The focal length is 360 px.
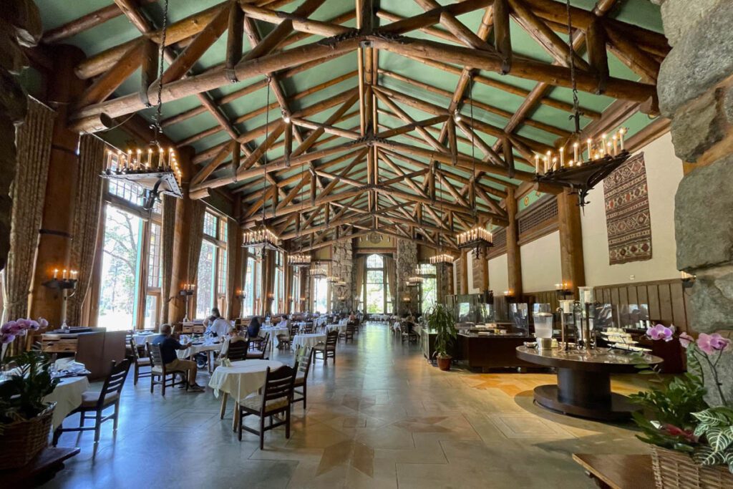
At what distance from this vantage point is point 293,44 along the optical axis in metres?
6.79

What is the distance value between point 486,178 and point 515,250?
2.54 m

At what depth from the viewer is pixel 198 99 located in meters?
7.41

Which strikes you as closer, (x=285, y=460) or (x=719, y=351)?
(x=719, y=351)

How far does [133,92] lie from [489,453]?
818 centimetres

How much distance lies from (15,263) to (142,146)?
3.84 metres

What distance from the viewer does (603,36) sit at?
16.2 ft

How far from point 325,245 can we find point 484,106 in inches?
572

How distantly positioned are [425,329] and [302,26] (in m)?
6.53

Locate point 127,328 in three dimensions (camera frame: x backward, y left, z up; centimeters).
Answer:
(-792, 521, -184)

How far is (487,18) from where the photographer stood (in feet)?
18.7

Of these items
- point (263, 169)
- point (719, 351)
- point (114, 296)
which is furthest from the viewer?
point (263, 169)

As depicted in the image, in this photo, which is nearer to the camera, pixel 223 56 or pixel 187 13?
pixel 187 13

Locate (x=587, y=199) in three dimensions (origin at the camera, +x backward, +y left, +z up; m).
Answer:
(-8.23, -5.00, 1.02)

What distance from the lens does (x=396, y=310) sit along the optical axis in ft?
69.8

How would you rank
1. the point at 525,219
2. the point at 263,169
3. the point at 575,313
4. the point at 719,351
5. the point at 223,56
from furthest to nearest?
the point at 525,219 → the point at 263,169 → the point at 223,56 → the point at 575,313 → the point at 719,351

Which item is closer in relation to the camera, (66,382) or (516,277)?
(66,382)

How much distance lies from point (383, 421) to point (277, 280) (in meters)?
15.6

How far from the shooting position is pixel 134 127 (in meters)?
7.64

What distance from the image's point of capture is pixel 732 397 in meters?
1.04

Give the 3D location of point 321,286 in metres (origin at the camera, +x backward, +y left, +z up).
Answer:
(-23.45, 2.93, -2.68)

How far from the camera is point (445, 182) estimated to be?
40.0 feet

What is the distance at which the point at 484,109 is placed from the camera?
8.09m
